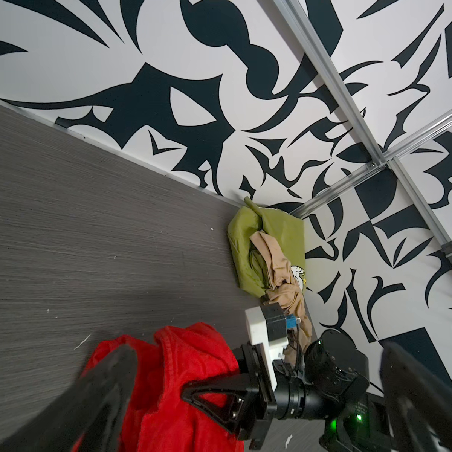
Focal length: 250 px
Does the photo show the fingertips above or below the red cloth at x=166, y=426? Above.
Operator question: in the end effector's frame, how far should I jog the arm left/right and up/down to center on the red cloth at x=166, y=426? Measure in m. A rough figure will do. Left: 0.10 meters / down: 0.24 meters.
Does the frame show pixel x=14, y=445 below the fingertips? Yes.
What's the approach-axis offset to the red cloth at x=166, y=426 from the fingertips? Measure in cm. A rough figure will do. 10 centimeters.
